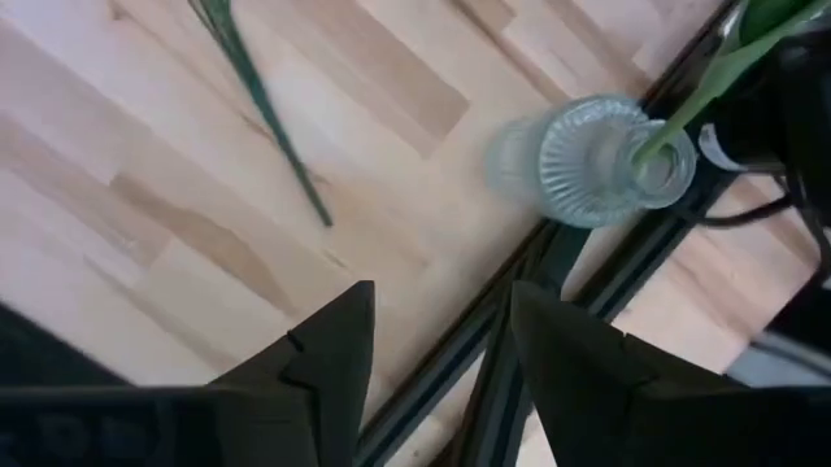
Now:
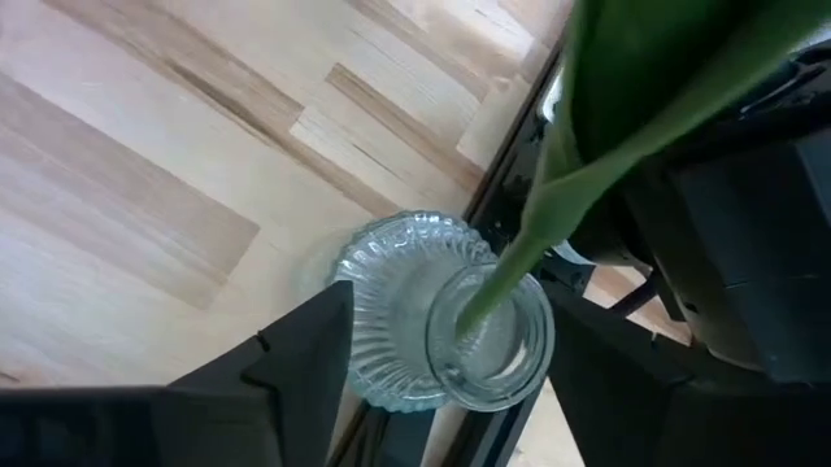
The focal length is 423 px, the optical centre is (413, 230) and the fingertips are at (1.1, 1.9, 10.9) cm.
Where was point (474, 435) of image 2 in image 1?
[619, 263]
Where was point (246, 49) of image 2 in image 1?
out of view
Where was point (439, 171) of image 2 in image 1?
[613, 77]
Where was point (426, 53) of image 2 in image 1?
out of view
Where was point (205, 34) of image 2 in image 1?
out of view
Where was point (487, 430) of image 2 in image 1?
[630, 261]
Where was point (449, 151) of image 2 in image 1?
[626, 60]
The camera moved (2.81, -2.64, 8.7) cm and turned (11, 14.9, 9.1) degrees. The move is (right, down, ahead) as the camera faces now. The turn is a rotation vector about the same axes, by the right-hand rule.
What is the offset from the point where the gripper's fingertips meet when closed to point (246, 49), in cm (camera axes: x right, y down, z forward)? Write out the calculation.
In image 1: out of view, so can't triangulate
Estimated depth ≈ 20.4 cm
Right of the camera ≈ -8.2 cm
Down from the camera ≈ -8.8 cm
Offset = (right, down, depth) − fingertips = (-8.2, -8.8, 20.4) − (1.1, 1.9, 10.9) = (-9.3, -10.7, 9.5) cm
Between the fingers? no
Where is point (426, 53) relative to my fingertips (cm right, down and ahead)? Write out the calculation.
In image 1: out of view, so can't triangulate
Estimated depth ≈ 23.1 cm
Right of the camera = (x − centre x) × depth ÷ focal length = (426 − 413) × 23.1 ÷ 423 = 0.7 cm
Down from the camera = (y − centre y) × depth ÷ focal length = (53 − 230) × 23.1 ÷ 423 = -9.7 cm
Offset = (right, down, depth) − fingertips = (0.7, -9.7, 23.1) − (1.1, 1.9, 10.9) = (-0.4, -11.6, 12.2) cm
Between the fingers? no
